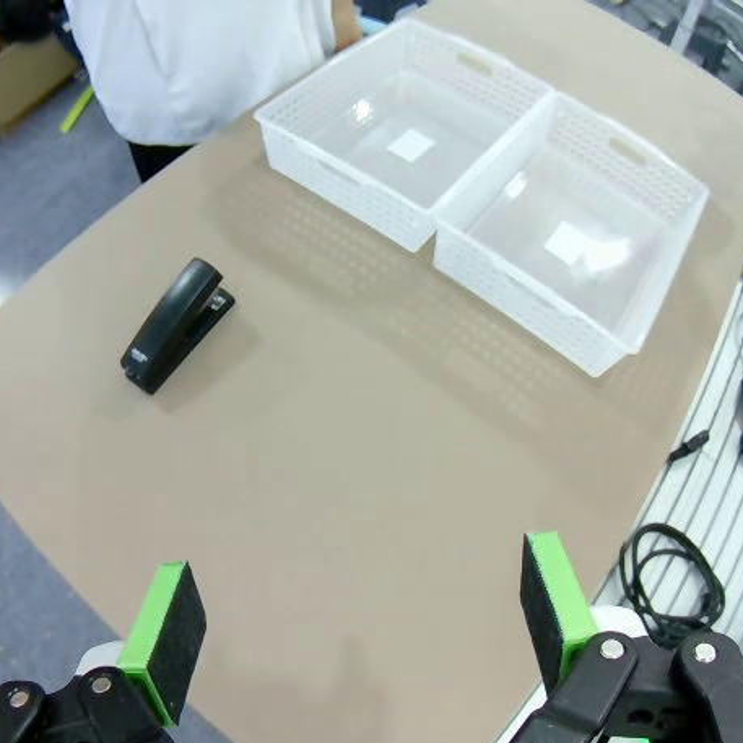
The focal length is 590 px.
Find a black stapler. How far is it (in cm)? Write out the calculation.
Pixel: (194, 301)
Edges: (128, 376), (220, 274)
Size in pixels = sqrt((220 - 128)^2 + (376 - 274)^2) = 137 px
Actual size ≈ 11.6 cm
Depth = focal length * actual size / size in pixels = 590 * 11.6 / 137 = 50.0 cm
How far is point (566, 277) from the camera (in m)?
0.556
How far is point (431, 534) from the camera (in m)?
0.456
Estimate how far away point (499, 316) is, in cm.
53.8
